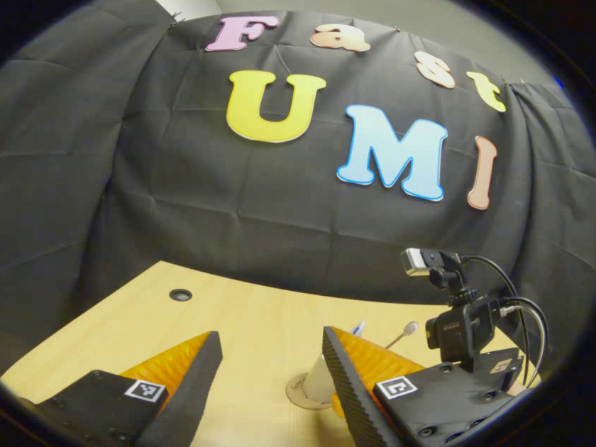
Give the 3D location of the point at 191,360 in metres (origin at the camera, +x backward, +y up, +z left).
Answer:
(-0.090, -0.083, 0.054)

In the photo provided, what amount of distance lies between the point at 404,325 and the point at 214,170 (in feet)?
2.871

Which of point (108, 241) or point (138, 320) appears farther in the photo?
point (108, 241)

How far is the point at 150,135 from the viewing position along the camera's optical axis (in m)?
0.717

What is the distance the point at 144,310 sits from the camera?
1.279ft

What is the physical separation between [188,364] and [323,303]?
63.0 centimetres

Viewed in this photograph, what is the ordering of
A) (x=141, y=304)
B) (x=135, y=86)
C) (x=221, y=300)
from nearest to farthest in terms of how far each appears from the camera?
(x=141, y=304)
(x=221, y=300)
(x=135, y=86)

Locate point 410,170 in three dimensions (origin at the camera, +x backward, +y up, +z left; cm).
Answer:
(-78.2, 23.1, -43.9)

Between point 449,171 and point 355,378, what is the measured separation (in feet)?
3.142

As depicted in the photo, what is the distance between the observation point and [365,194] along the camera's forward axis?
0.789 meters

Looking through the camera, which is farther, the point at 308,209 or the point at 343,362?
the point at 308,209

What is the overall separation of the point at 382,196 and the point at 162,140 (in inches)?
34.73

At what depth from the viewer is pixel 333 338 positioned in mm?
126

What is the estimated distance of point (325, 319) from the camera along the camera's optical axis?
1.857 feet

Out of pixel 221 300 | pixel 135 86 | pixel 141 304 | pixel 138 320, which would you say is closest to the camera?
pixel 138 320

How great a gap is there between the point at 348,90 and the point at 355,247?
27.44 inches

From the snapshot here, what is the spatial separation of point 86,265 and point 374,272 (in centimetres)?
122.2

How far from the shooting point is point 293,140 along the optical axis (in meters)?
0.765

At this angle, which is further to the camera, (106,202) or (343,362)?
(106,202)

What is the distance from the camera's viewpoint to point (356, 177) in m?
0.787

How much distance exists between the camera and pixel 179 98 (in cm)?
71.0

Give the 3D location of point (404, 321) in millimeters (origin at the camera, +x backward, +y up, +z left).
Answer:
(-610, -346, -351)

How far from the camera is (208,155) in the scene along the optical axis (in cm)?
75.4
